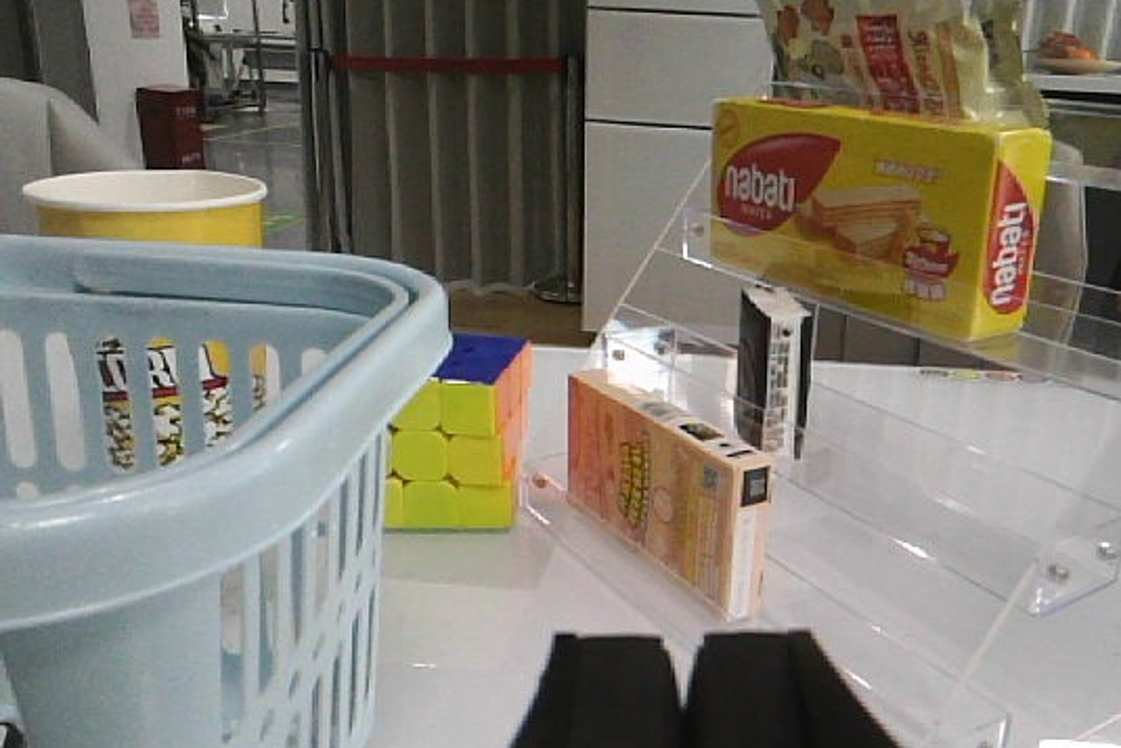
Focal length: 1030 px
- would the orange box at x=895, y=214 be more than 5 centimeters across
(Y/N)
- Y
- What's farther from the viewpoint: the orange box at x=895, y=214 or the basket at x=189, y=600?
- the orange box
